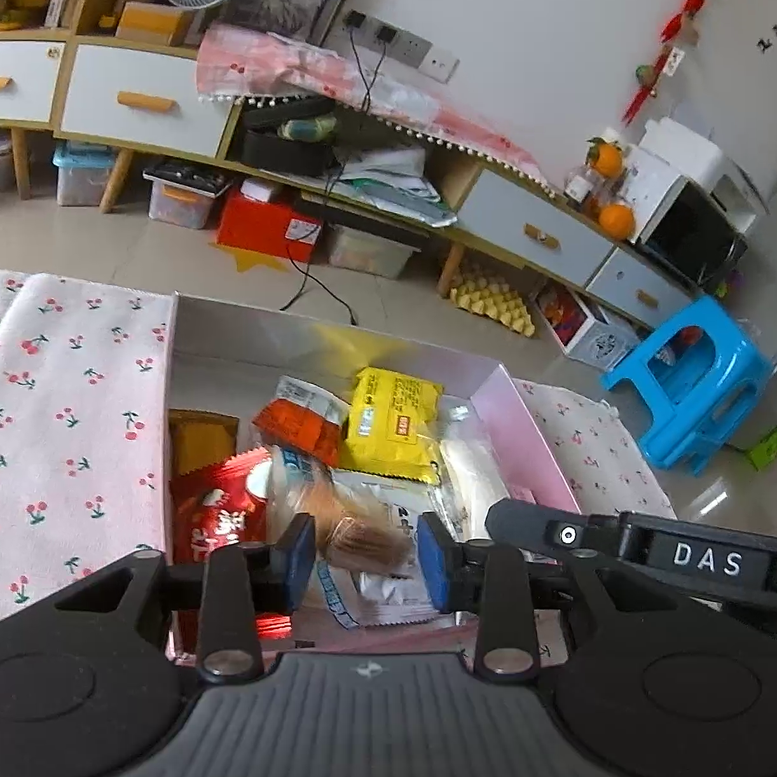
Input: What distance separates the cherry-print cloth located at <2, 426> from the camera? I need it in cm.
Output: roughly 19.3 centimeters
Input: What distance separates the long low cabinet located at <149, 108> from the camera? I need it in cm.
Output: roughly 71.0 centimeters
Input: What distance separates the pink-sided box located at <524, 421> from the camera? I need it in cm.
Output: roughly 33.5 centimeters
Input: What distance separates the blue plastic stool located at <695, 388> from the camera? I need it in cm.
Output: roughly 107.3 centimeters
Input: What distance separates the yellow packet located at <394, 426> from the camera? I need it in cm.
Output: roughly 27.7 centimeters
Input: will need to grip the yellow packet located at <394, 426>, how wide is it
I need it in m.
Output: roughly 0.050 meters
